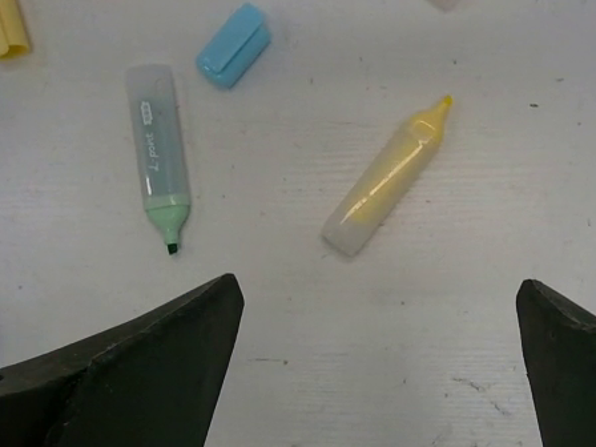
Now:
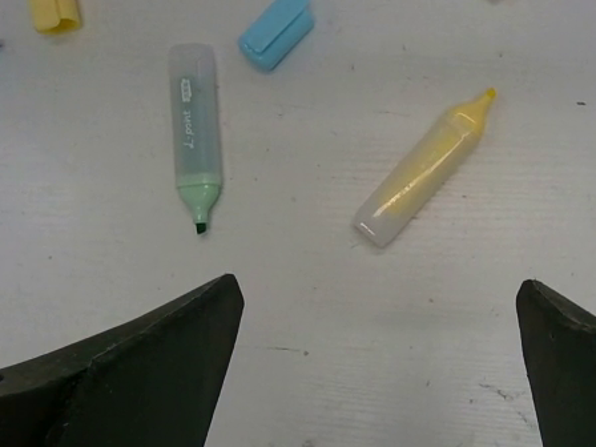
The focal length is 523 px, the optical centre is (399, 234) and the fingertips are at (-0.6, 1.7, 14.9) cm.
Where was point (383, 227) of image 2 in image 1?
[352, 236]
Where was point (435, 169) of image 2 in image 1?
[398, 177]
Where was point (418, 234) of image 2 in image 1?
[386, 241]
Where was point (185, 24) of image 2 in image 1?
[140, 45]
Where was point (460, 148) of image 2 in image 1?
[421, 155]
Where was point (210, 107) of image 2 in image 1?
[173, 128]
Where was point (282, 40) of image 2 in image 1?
[240, 58]
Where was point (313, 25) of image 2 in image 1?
[269, 41]
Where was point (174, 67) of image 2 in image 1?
[133, 89]
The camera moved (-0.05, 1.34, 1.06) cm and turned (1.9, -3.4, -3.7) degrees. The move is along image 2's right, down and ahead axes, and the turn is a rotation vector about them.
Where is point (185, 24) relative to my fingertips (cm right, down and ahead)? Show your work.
In image 1: (140, 45)
Lens distortion: small
Without the rotation = (140, 45) rotated by (-1.9, 3.4, 3.7) degrees = (192, 54)
Disparity in y = 54 - 24 = 30 px
Pixels from centre = 54 - 234 = -180 px
Depth = (focal length × move down - pixels from centre × move ahead) / disparity = (523 × 1.34 - (-180) × 1.06) / 30 = (700.82 - (-190.8)) / 30 = 891.62 / 30 = 29.7 cm
Right of the camera ≈ -12.3 cm
Down from the camera ≈ -12.0 cm
From the fingertips = (right, down, depth) - fingertips = (-12.3, -12.0, 29.7) - (-0.6, 1.7, 14.9) = (-11.7, -13.7, 14.8) cm
If I closed now, would that point be between the fingertips? no
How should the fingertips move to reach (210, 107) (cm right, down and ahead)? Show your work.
In image 1: (173, 128)
Lens distortion: small
Without the rotation = (173, 128) rotated by (-1.9, 3.4, 3.7) degrees = (217, 135)
Disparity in y = 135 - 107 = 28 px
Pixels from centre = 135 - 234 = -99 px
Depth = (focal length × move down - pixels from centre × move ahead) / disparity = (523 × 1.34 - (-99) × 1.06) / 28 = (700.82 - (-104.94)) / 28 = 805.76 / 28 = 28.8 cm
Right of the camera = (x - centre x) × depth / focal length = (210 - 399) × 28.8 / 523 = -10.4 cm
Down from the camera = (y - centre y) × depth / focal length = (107 - 234) × 28.8 / 523 = -7.0 cm
From the fingertips = (right, down, depth) - fingertips = (-10.4, -7.0, 28.8) - (-0.6, 1.7, 14.9) = (-9.8, -8.7, 13.9) cm
If I closed now, would that point be between the fingertips? no
